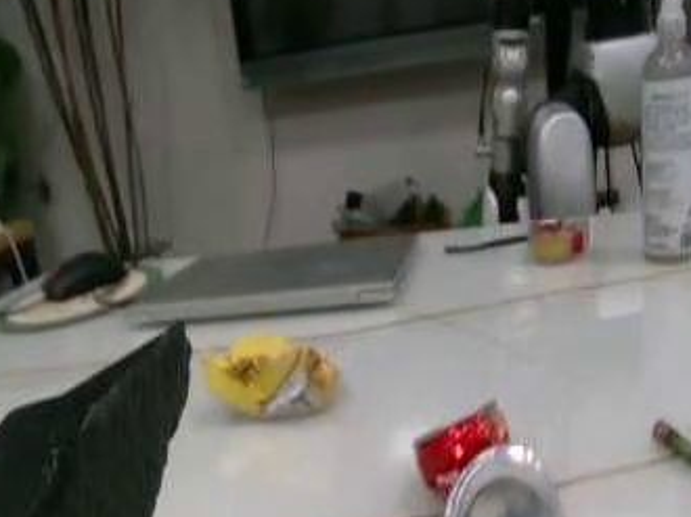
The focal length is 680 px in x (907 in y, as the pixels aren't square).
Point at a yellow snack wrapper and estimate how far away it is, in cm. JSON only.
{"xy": [269, 377], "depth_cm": 51.8}
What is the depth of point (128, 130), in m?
2.48
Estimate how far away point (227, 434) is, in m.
0.52
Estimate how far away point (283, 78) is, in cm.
244.3
